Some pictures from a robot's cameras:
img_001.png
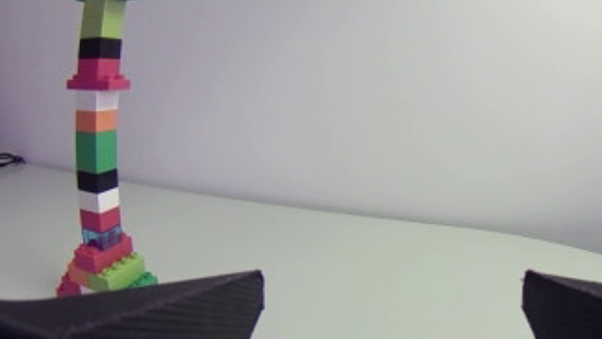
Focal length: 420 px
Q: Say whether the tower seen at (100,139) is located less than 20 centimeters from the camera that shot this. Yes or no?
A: no
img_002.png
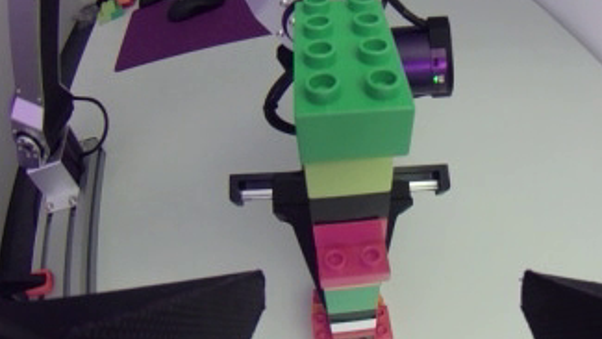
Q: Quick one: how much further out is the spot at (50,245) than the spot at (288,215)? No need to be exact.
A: around 16 centimeters
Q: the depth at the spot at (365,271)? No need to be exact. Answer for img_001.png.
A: around 55 centimeters
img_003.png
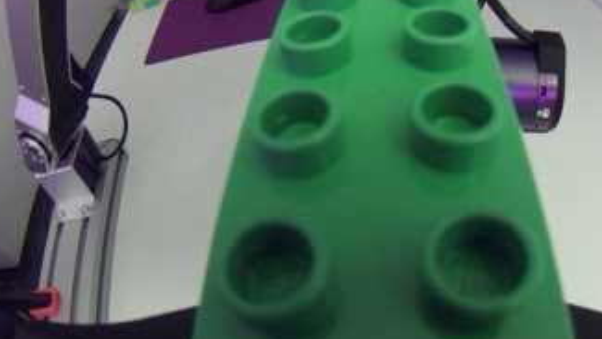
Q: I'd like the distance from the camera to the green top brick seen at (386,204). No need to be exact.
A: around 6 centimeters
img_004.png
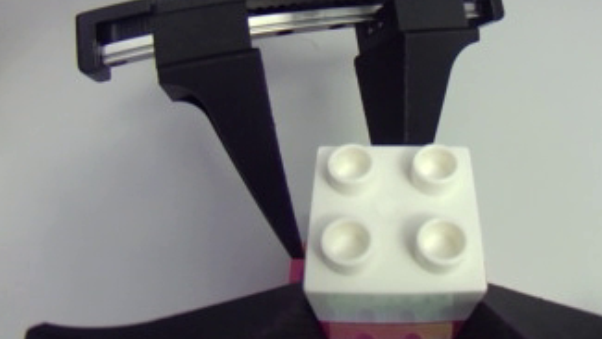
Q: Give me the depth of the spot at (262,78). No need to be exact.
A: around 12 centimeters
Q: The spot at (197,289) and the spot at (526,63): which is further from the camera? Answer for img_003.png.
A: the spot at (197,289)
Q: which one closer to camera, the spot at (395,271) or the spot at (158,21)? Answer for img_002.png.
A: the spot at (395,271)
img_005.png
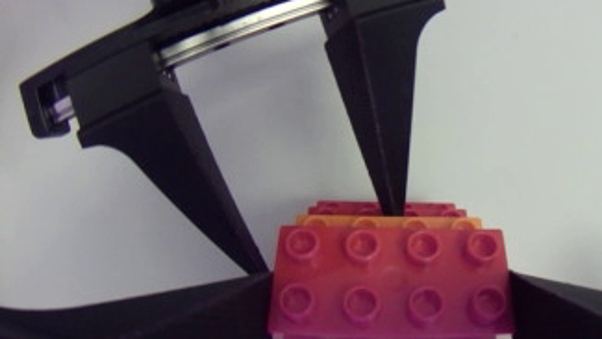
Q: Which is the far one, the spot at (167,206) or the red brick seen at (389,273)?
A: the spot at (167,206)
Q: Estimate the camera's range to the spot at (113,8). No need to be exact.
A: around 37 centimeters
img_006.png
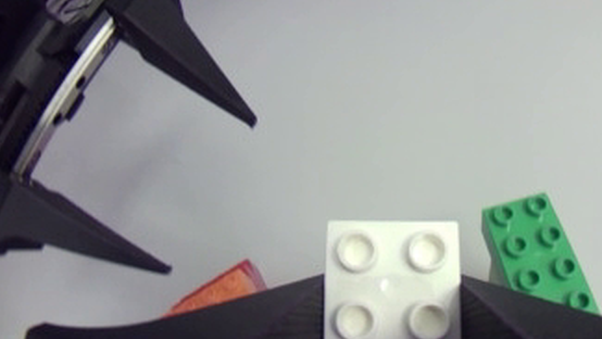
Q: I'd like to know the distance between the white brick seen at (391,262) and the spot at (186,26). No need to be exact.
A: around 13 centimeters
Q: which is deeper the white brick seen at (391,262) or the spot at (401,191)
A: the spot at (401,191)
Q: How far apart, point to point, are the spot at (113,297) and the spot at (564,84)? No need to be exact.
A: around 45 centimeters
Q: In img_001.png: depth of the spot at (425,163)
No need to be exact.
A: around 76 centimeters
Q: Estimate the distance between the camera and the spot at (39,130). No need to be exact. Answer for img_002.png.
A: around 39 centimeters
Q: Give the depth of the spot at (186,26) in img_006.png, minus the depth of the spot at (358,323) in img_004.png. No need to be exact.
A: 8 centimeters
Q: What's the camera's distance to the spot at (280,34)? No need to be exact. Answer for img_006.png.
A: around 51 centimeters
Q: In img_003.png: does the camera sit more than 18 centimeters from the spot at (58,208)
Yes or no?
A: yes
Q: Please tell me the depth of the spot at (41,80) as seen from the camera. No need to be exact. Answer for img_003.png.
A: around 32 centimeters
